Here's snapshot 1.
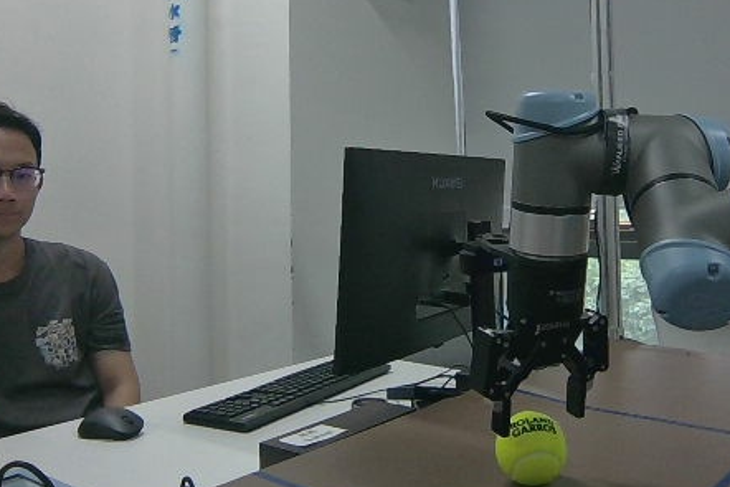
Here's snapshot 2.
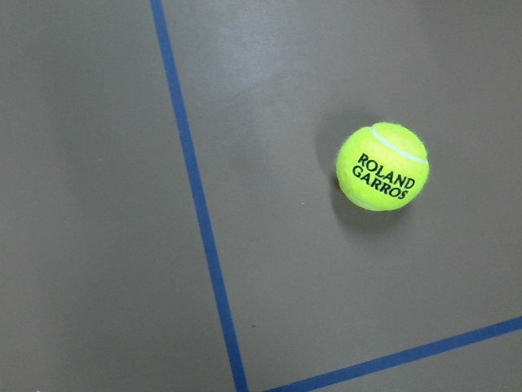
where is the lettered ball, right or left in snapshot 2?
right
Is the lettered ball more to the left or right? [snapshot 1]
right
